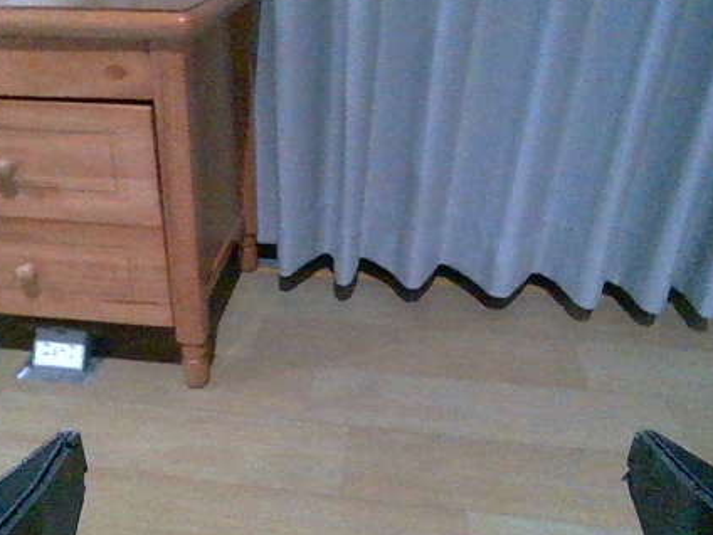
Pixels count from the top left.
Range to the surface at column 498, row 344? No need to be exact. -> 1085 mm
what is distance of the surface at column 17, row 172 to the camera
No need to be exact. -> 771 mm
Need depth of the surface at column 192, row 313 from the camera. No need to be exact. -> 841 mm
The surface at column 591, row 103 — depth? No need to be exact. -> 968 mm
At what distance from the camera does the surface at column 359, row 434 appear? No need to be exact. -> 881 mm
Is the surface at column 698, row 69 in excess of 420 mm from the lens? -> yes
